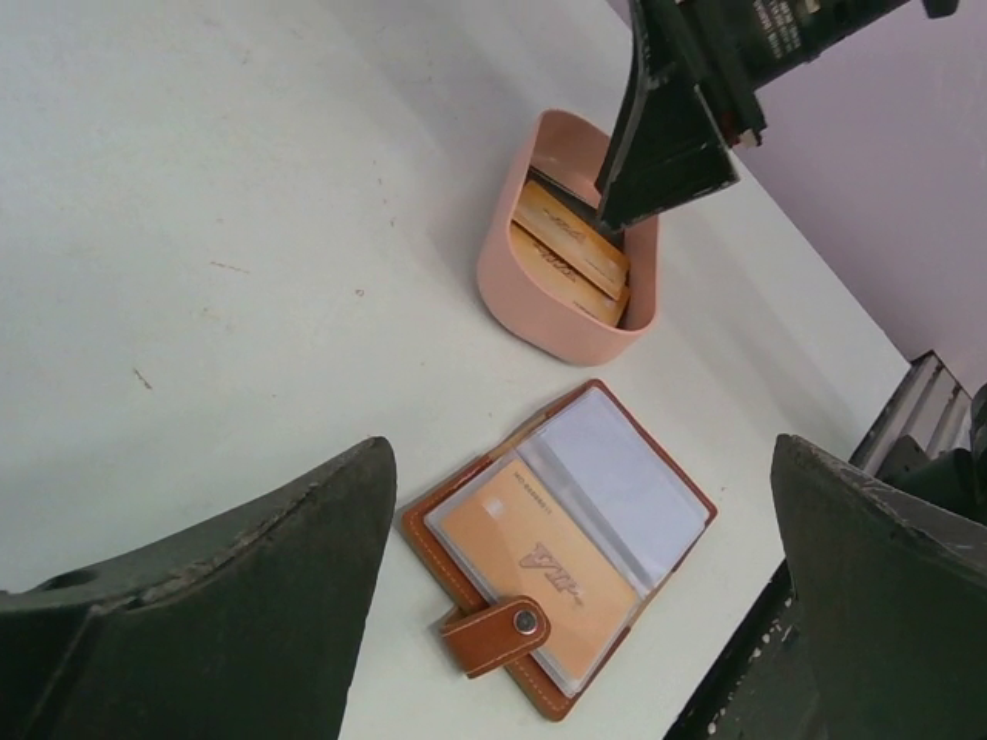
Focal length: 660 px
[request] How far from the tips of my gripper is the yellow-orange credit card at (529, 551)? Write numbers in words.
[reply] one hundred fifty-one millimetres
